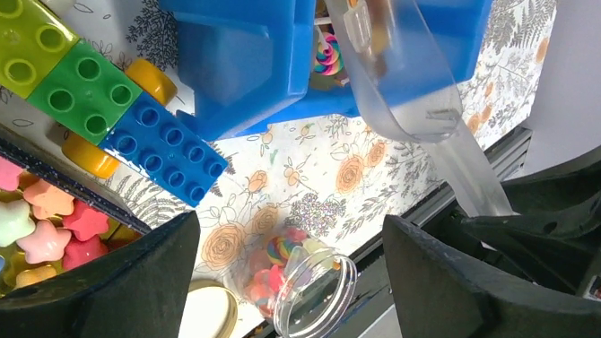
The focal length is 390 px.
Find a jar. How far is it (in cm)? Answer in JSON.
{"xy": [300, 275], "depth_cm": 30.1}
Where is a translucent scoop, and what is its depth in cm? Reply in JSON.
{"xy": [415, 90], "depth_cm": 21.1}
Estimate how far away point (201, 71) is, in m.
0.20
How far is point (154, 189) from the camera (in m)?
0.24
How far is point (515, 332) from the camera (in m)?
0.06
